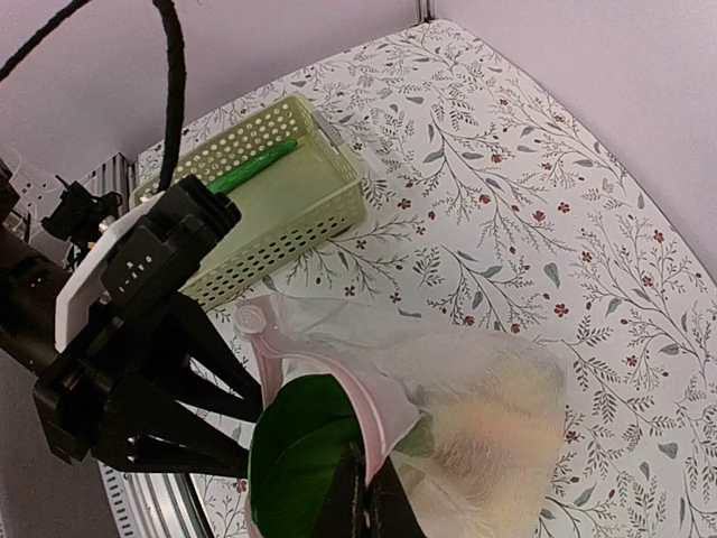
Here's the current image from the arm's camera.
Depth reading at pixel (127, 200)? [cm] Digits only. 61.6
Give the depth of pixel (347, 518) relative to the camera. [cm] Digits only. 6.2
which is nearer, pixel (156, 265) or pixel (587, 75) pixel (156, 265)
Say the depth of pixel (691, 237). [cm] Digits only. 39.1
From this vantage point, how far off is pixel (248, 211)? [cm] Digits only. 52.4
